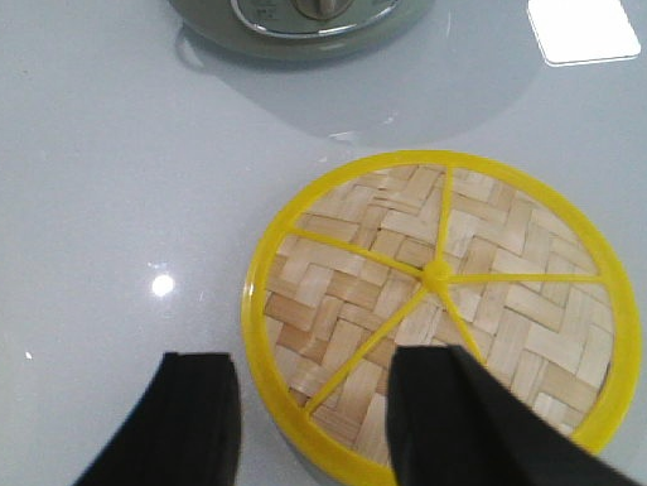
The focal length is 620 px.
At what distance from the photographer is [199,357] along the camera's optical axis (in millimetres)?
102

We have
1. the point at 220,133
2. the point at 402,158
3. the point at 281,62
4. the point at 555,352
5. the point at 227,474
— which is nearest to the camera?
the point at 227,474

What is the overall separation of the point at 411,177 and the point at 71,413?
9.74 inches

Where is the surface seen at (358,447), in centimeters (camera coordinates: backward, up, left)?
(-31.9, -10.3, -1.8)

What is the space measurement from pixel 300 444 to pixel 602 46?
1.233 feet

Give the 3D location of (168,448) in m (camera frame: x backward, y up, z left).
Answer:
(-0.080, -0.026, 0.020)

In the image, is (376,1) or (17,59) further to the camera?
(17,59)

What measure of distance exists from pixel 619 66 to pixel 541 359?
0.263m

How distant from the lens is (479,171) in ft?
1.317

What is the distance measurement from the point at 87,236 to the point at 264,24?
0.188 m

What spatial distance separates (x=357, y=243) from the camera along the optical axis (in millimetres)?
364

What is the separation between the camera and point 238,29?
0.437m

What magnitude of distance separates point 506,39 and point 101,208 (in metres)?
0.334

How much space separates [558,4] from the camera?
0.511 metres

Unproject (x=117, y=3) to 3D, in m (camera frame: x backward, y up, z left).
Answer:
(-0.540, 0.211, 0.181)

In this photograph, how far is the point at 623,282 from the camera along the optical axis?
14.19 inches

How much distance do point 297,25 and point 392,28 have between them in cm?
7.9

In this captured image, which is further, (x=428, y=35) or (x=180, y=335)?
(x=428, y=35)

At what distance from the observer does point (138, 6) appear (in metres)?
0.536

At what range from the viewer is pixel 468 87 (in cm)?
46.9

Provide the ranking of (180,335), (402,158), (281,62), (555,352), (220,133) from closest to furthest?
(555,352)
(180,335)
(402,158)
(220,133)
(281,62)

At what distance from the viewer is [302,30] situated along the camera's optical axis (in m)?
0.425

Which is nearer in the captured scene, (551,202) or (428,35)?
(551,202)
